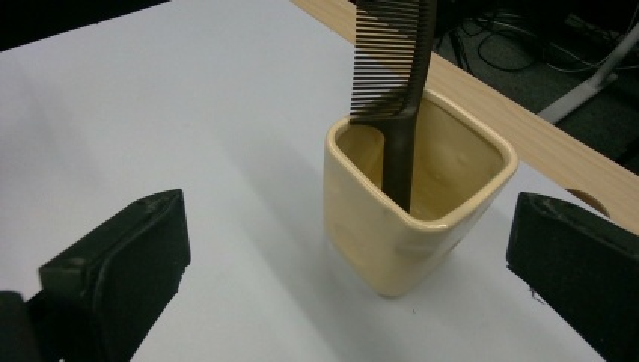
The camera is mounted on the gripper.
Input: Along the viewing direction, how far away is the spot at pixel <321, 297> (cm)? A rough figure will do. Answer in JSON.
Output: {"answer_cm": 23}
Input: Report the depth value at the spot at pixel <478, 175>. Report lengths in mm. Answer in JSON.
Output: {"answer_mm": 196}
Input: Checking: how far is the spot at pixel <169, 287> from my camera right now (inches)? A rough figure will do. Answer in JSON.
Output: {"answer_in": 3}
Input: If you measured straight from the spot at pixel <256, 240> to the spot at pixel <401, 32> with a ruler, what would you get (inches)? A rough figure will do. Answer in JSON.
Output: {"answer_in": 7}
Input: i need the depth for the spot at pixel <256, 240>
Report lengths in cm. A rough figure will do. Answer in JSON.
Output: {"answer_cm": 26}
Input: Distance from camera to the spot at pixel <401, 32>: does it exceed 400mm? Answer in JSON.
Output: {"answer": false}
